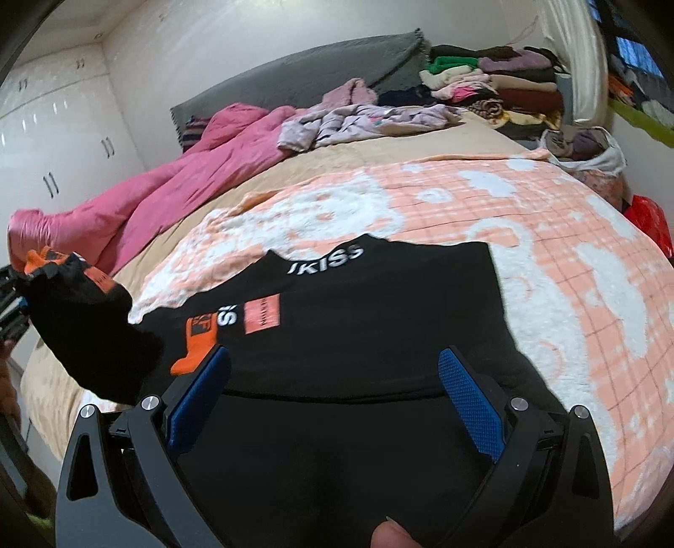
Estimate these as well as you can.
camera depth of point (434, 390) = 17.2cm
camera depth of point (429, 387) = 17.5cm
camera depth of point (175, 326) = 29.2cm
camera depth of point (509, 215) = 31.6cm
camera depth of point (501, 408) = 6.3cm
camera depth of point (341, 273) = 29.4cm
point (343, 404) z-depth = 18.3cm
